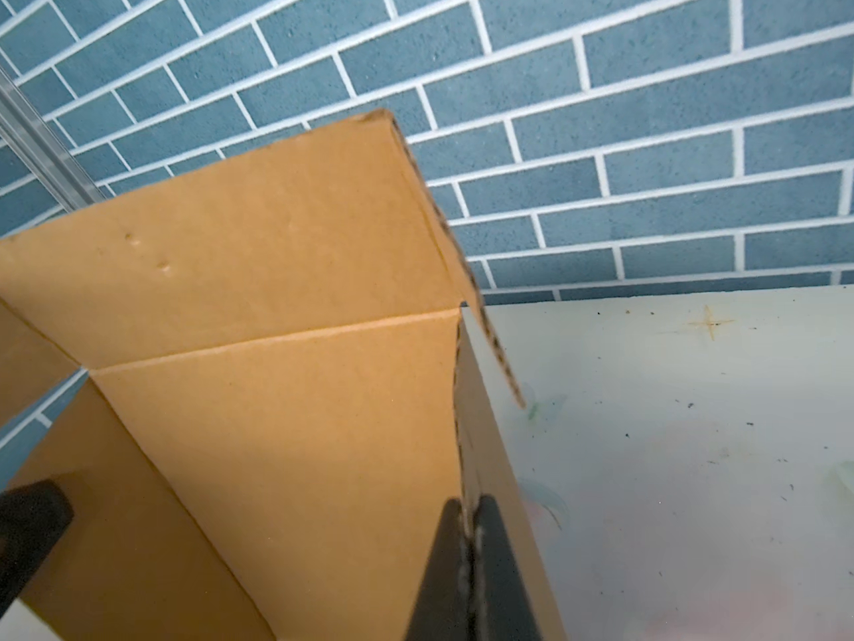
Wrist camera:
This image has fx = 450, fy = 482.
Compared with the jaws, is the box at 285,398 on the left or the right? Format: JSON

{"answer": "left"}

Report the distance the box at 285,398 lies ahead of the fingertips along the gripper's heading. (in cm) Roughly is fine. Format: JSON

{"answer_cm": 5}

